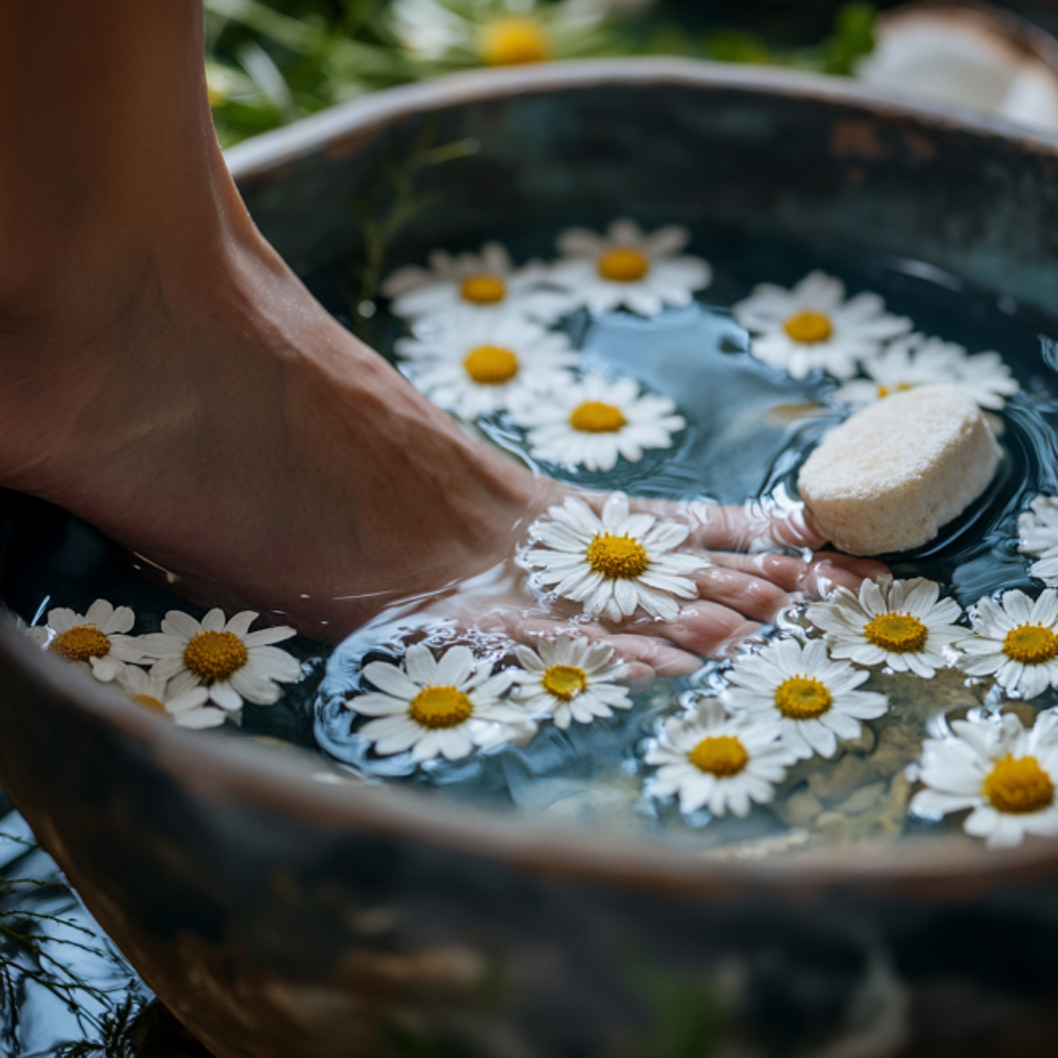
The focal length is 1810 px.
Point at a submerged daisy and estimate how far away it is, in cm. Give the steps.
Location: (473, 288)
Endpoints: (382, 286), (568, 299)
Apparent span = sqrt((568 - 382)**2 + (299 - 286)**2) = 186 px
True span ~ 5.0 cm
Distance from the camera = focal length * true span / apparent span = 1810 * 5.0 / 186 = 48.7 cm
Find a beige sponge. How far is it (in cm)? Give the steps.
Location: (900, 470)
Endpoints: (815, 518), (985, 419)
Apparent span = sqrt((985 - 815)**2 + (518 - 419)**2) = 197 px
True span ~ 4.4 cm
Distance from the camera = focal length * true span / apparent span = 1810 * 4.4 / 197 = 40.4 cm
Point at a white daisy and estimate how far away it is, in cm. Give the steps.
Location: (930, 371)
Endpoints: (835, 390), (1009, 371)
Apparent span = sqrt((1009 - 835)**2 + (390 - 371)**2) = 175 px
True span ~ 4.4 cm
Distance from the camera = focal length * true span / apparent span = 1810 * 4.4 / 175 = 45.5 cm
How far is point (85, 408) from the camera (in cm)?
39.0
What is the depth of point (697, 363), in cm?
46.1
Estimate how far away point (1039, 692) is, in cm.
37.1
